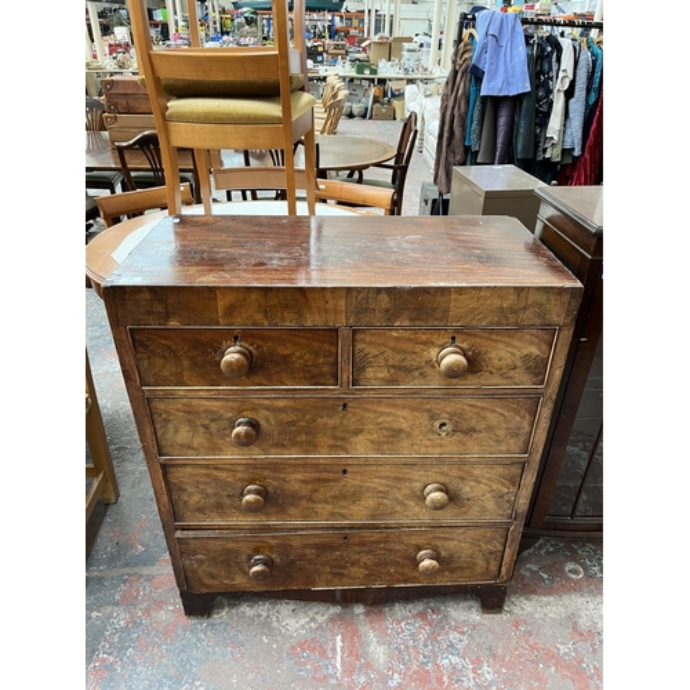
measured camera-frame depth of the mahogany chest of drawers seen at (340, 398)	1.6m
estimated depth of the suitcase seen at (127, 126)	4.2m
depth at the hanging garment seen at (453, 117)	3.9m
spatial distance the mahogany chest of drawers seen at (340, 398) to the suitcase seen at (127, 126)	3.3m
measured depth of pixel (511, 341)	1.6m
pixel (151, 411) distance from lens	1.6m
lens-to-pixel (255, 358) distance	1.6m
